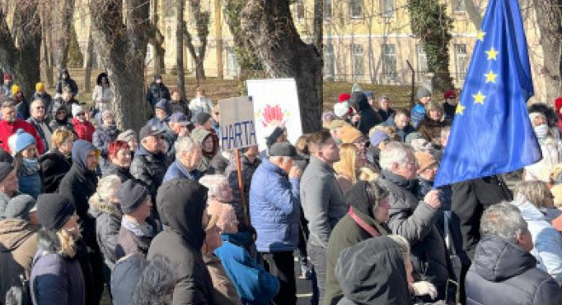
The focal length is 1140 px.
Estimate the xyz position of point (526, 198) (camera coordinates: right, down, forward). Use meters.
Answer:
(1.71, 0.32, 7.95)

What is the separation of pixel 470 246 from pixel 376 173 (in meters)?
1.34

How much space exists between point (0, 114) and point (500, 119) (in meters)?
9.02

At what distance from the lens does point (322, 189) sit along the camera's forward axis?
8944mm

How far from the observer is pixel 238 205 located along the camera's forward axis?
9941 mm

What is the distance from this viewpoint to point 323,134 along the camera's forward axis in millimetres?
9385

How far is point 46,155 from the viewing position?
450 inches

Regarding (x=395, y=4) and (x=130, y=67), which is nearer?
(x=130, y=67)

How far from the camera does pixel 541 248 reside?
7.32 meters

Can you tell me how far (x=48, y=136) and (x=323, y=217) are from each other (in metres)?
7.05

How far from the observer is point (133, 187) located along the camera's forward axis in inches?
310

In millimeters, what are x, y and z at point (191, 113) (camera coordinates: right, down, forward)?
(-1760, -779, 22557)

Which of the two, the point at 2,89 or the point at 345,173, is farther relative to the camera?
the point at 2,89

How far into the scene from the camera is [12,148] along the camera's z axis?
1151 cm

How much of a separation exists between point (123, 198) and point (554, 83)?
39.2 feet

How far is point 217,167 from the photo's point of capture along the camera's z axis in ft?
36.8

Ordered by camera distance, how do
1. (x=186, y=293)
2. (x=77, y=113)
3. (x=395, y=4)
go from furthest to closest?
(x=395, y=4), (x=77, y=113), (x=186, y=293)

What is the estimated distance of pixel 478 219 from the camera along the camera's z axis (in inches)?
387

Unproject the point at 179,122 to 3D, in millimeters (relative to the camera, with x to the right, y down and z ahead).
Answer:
(-1245, -373, 14019)

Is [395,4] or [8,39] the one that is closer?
[8,39]

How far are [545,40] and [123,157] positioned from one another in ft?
30.5

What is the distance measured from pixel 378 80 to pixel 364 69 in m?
4.09

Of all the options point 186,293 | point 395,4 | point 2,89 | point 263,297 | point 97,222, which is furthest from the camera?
point 395,4
